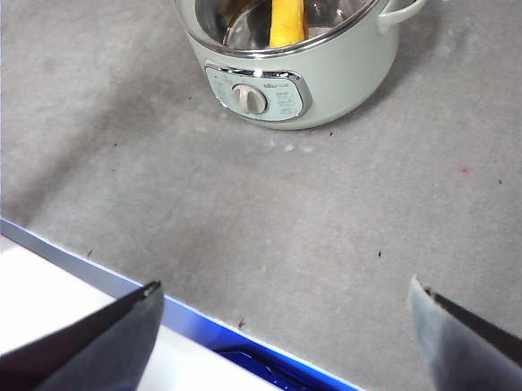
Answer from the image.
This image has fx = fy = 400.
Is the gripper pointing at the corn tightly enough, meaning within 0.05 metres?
no
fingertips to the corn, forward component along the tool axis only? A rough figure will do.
0.41 metres
